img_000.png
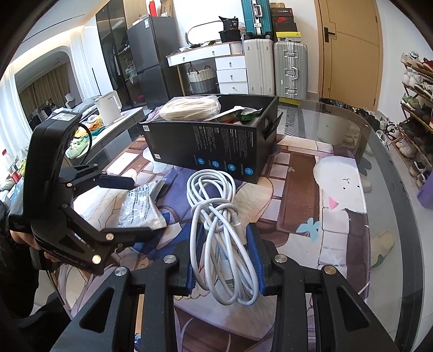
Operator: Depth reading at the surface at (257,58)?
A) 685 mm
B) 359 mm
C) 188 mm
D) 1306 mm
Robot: D)
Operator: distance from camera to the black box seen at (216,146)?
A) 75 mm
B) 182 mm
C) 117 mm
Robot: B)
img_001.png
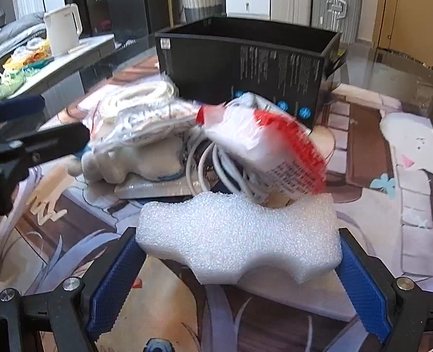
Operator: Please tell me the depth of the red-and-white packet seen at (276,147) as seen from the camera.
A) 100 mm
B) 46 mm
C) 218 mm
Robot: A)
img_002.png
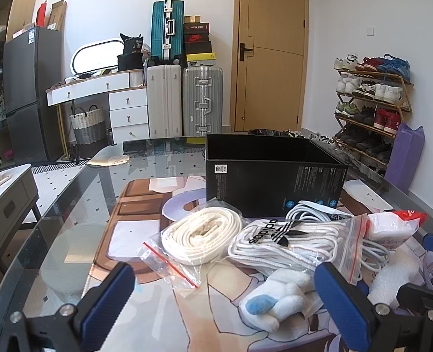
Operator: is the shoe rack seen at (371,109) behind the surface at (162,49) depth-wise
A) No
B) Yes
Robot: A)
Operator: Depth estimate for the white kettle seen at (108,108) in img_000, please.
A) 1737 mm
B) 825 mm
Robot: B)
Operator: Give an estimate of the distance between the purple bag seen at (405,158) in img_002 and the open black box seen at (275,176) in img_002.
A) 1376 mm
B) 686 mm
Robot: A)
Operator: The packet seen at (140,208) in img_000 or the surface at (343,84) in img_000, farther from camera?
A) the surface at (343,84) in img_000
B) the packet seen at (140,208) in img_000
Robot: A)
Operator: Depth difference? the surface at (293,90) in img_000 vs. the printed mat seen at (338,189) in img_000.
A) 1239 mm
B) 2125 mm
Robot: A)
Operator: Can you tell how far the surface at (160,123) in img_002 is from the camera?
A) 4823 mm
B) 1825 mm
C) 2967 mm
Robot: B)
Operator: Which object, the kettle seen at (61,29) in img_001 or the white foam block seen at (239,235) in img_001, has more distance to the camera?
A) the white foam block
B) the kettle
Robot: B)
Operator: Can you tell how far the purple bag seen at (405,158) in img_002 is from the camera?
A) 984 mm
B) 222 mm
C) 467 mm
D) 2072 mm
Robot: A)
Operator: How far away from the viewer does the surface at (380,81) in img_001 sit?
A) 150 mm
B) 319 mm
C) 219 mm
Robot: B)
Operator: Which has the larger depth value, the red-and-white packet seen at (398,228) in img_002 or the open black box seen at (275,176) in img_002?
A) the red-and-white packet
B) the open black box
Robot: B)
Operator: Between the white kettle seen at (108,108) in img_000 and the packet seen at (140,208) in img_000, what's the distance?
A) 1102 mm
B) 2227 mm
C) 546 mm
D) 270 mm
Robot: A)
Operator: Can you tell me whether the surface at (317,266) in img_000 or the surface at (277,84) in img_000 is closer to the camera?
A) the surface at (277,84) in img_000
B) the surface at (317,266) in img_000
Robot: B)
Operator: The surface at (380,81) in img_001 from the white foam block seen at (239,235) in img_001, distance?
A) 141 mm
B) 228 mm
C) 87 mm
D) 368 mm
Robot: D)
